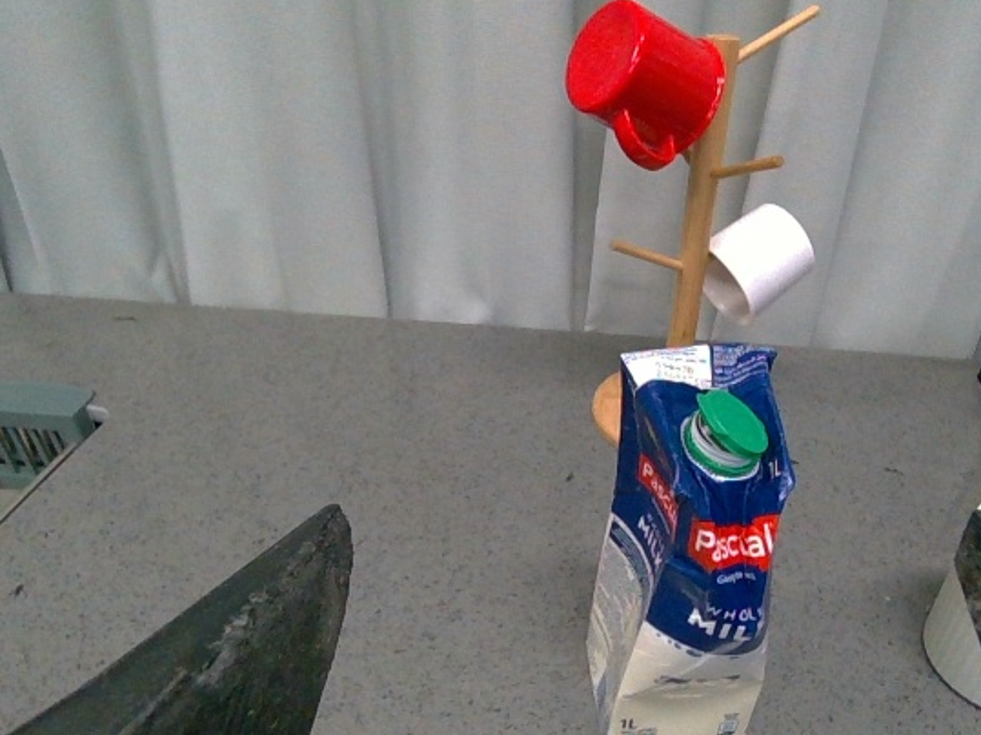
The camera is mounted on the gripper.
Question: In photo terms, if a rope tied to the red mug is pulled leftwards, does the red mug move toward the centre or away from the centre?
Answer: toward the centre

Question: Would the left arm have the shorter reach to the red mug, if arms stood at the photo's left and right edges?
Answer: no

